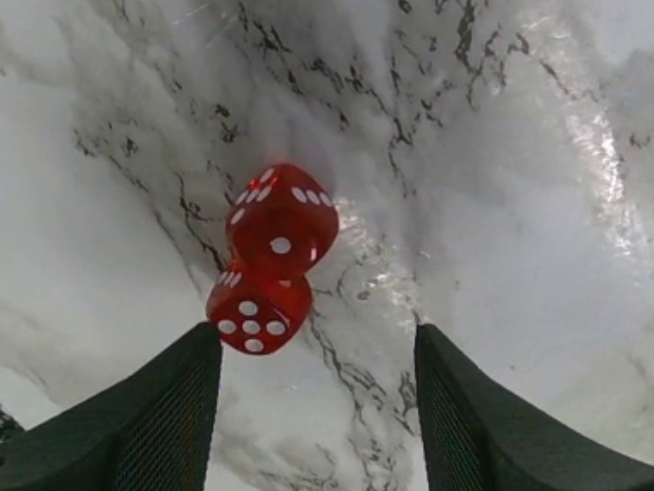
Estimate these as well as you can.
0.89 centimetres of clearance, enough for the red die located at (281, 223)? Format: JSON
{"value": false}

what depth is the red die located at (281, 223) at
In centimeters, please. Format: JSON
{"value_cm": 13.3}

